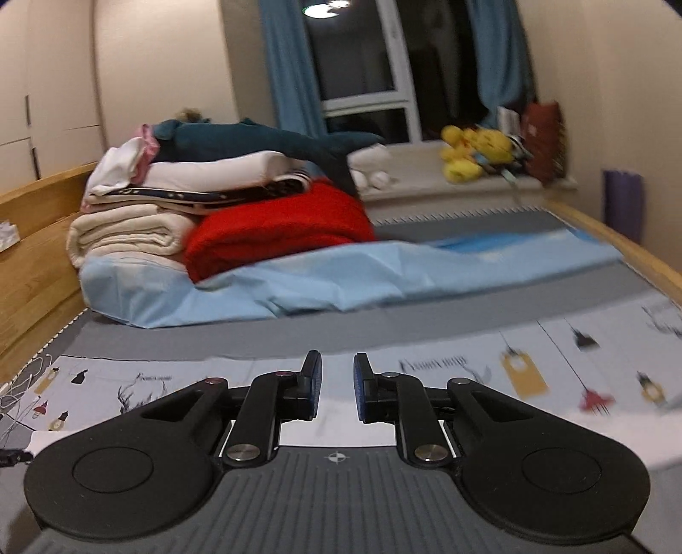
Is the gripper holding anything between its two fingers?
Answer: No, there is nothing between the fingers.
Which one's nearer, the spot at pixel (205, 302) or the spot at pixel (471, 84)?
Answer: the spot at pixel (205, 302)
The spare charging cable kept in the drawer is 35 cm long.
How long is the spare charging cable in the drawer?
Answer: 35 cm
I want to know how far the spot at pixel (196, 76) is from the camera.
Answer: 113 centimeters
Which one is closer up, the cream folded blanket near (124, 235) or the spot at pixel (288, 24)?
Answer: the cream folded blanket near (124, 235)
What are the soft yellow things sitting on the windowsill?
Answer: Plush toys
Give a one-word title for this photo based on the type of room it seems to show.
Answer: Bedroom
